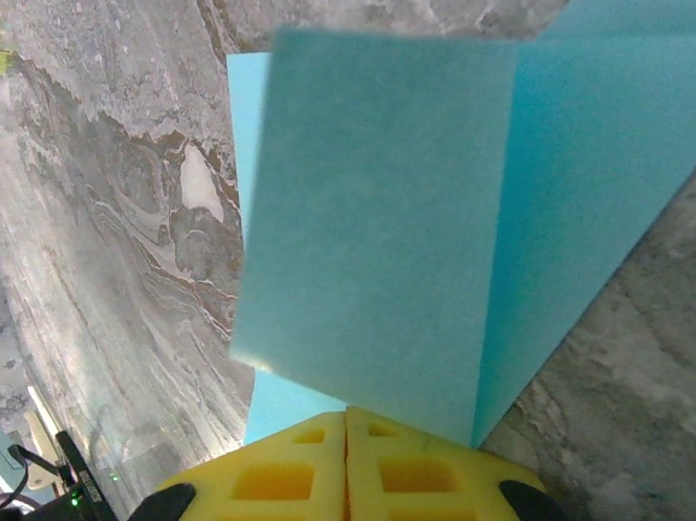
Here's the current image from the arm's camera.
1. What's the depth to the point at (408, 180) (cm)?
Close to 6.5 centimeters.
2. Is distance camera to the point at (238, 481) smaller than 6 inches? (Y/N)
Y
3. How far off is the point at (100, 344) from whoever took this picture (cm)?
Its depth is about 24.8 centimeters.
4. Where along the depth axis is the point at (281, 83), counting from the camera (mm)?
The depth is 78 millimeters.
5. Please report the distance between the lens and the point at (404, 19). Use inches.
That's 2.5 inches.
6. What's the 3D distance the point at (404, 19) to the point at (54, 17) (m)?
Looks like 0.163 meters.
